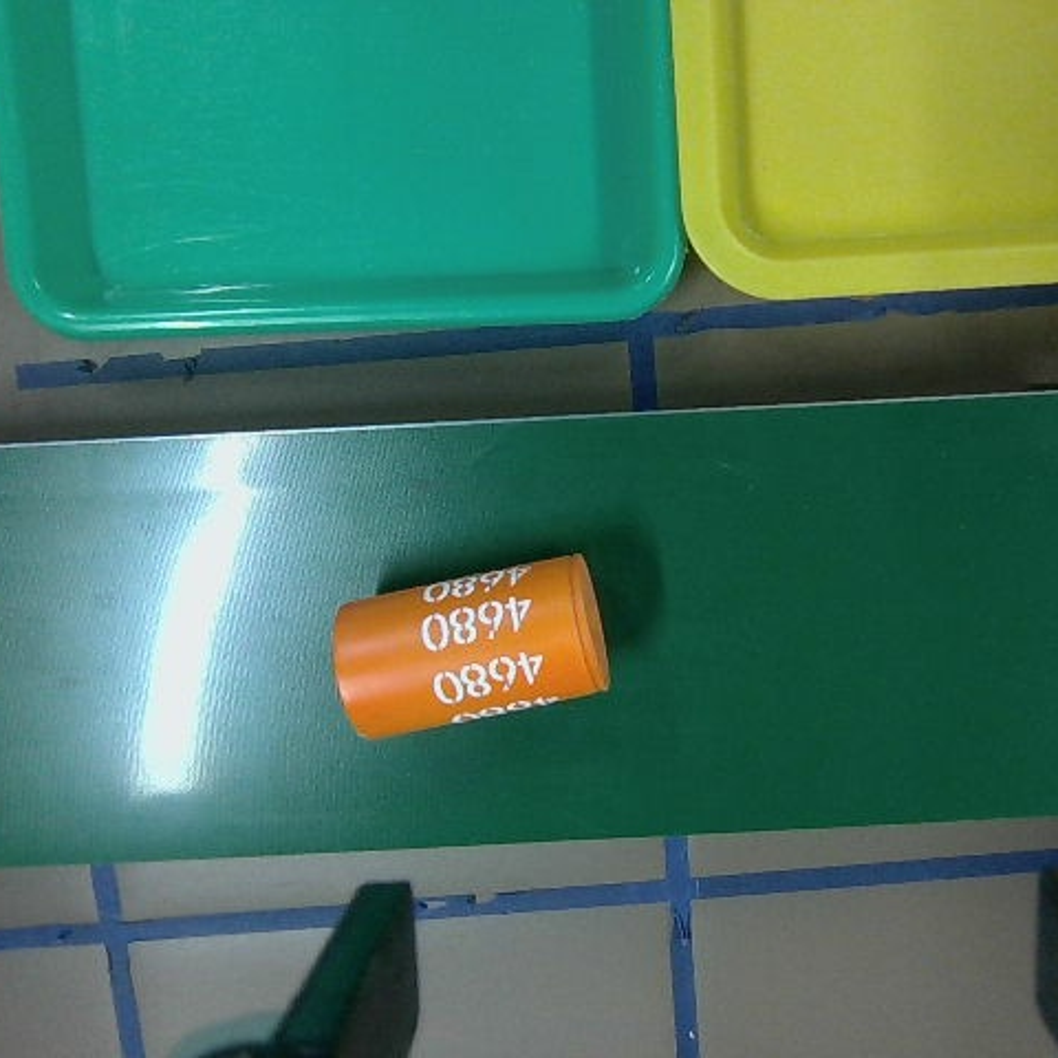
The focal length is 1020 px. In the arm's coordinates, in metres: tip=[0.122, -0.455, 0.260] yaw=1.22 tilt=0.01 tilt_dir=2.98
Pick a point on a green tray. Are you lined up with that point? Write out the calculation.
Green tray: at (353, 164)
Spot straight below the gripper: (682, 653)
Offset right in the image ≈ -0.123 m
Offset up in the image ≈ 0.183 m
Image right, in the arm's axes = (cos(yaw), sin(yaw)) = (cos(1.22), sin(1.22)) = (0.344, 0.939)
Image up, in the arm's axes = (-sin(yaw), cos(yaw)) = (-0.939, 0.344)
Move = offset right · image right + offset up · image up = -0.123 · (0.344, 0.939) + 0.183 · (-0.939, 0.344) = (-0.214, -0.053) m
New position = tip + move = (0.122, -0.455) + (-0.214, -0.053) = (-0.092, -0.508) m
Length of the move = √((-0.214)² + (-0.053)²) = 0.220 m
Lined up (within 0.02 m)? 0.220 ≥ 0.02, so no
